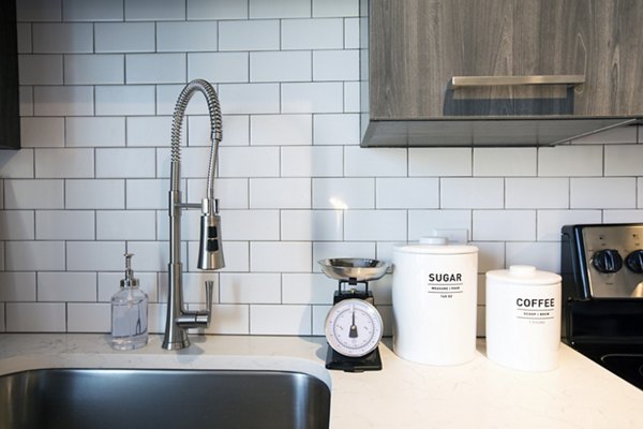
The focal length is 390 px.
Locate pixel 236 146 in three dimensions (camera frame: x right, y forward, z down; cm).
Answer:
(-23, 107, -19)

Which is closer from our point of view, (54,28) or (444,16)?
(444,16)

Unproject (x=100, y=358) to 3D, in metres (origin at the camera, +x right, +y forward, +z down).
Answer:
(-0.53, 0.94, 0.35)

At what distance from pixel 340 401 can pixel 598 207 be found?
861 millimetres

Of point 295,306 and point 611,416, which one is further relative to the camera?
point 295,306

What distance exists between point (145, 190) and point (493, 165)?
3.14 ft

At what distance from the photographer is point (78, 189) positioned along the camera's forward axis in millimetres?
1084

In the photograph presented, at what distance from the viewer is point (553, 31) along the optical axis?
28.2 inches

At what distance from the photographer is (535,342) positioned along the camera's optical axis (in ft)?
2.67

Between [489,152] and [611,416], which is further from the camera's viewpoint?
[489,152]

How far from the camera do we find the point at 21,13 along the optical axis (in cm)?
108

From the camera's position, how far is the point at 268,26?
106 cm

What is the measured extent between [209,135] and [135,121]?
21 centimetres

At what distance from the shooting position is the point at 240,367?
3.08ft

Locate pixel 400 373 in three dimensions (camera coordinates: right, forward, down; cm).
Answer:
(17, 82, 34)

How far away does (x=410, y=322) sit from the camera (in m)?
0.86

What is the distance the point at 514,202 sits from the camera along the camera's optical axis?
41.2 inches

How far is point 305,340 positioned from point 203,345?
0.27 meters

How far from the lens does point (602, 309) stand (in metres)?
0.98

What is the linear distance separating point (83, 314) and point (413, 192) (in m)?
0.98

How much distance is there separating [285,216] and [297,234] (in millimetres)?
60
